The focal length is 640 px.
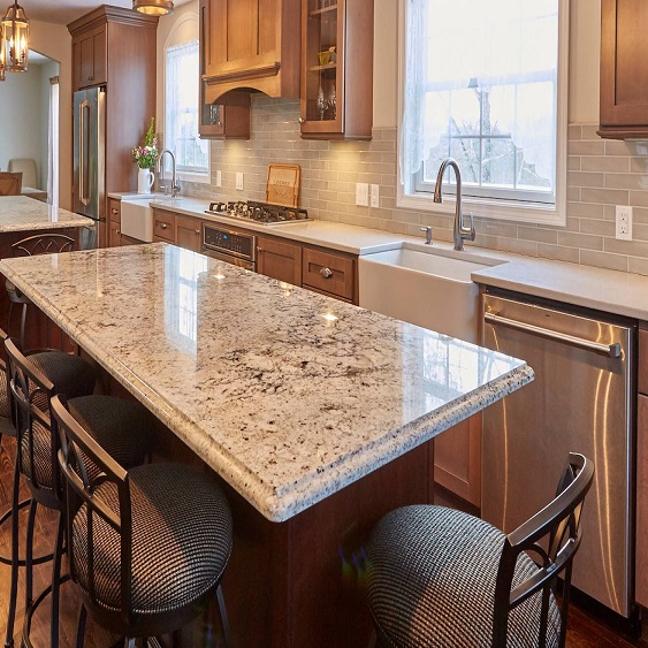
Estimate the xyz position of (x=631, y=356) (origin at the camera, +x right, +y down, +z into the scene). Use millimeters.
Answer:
(871, 87, 1970)

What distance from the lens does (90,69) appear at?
223 inches

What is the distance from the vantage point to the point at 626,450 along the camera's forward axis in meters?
2.01

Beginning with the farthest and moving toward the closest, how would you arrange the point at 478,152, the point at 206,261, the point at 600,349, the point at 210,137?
the point at 210,137
the point at 478,152
the point at 206,261
the point at 600,349

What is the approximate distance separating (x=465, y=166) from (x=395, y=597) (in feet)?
8.14

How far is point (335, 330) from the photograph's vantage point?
5.30 ft

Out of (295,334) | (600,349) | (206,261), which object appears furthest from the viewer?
(206,261)

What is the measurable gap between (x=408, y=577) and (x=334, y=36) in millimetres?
3174

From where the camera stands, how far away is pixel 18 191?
7.32m

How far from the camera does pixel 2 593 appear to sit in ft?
6.67

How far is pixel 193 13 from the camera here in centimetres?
510

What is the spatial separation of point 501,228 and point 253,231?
4.39 feet

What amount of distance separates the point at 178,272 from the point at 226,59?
2.40 m

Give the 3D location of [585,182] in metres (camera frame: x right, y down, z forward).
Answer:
(1.04, -0.57, 2.69)

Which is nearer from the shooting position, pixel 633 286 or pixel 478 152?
pixel 633 286

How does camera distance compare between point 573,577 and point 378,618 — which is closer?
point 378,618

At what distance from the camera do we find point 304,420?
1078 millimetres

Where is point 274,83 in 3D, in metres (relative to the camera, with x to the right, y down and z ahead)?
(-0.29, -1.41, 3.67)

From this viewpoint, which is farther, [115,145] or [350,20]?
[115,145]

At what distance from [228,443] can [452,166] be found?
90.8 inches

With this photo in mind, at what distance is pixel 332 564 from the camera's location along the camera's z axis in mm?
1264

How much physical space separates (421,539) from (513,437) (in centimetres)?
119

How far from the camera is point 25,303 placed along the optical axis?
9.71 feet
